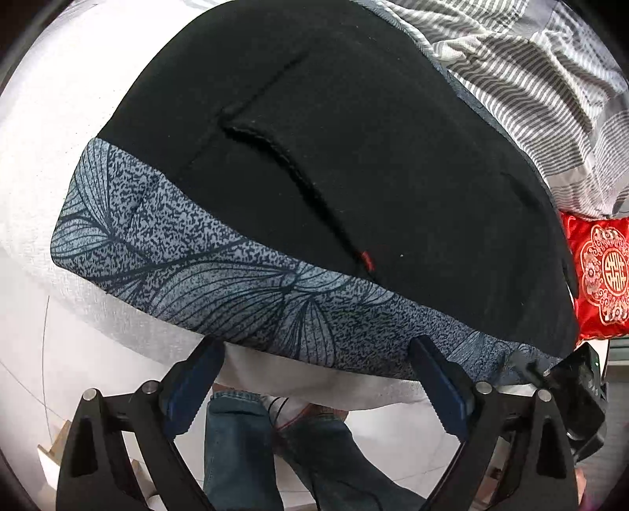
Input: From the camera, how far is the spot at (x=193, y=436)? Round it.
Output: Approx. 42cm
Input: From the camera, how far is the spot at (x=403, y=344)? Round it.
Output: Approx. 11cm
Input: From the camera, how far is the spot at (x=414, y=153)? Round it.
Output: Approx. 10cm
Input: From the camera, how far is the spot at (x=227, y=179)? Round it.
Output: Approx. 7cm
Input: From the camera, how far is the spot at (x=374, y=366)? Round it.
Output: Approx. 11cm
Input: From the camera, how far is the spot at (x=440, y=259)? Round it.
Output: Approx. 11cm
